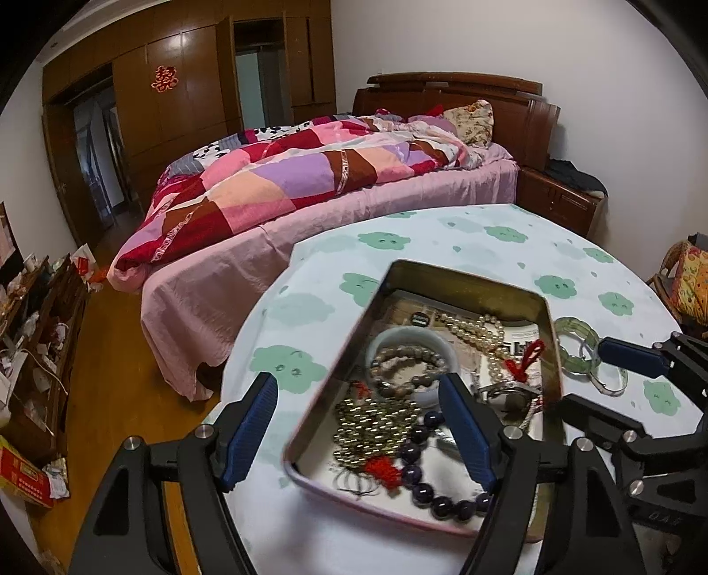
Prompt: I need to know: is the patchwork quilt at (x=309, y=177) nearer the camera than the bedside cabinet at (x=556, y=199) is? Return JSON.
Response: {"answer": true}

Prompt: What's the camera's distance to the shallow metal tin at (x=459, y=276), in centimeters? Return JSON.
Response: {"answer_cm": 23}

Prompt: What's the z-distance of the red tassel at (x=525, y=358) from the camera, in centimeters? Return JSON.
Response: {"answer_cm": 16}

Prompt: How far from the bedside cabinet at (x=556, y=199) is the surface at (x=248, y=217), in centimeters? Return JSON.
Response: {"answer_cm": 155}

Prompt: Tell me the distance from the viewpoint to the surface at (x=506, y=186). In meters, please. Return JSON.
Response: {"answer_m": 1.28}

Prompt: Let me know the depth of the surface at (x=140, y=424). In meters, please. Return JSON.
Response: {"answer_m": 0.73}

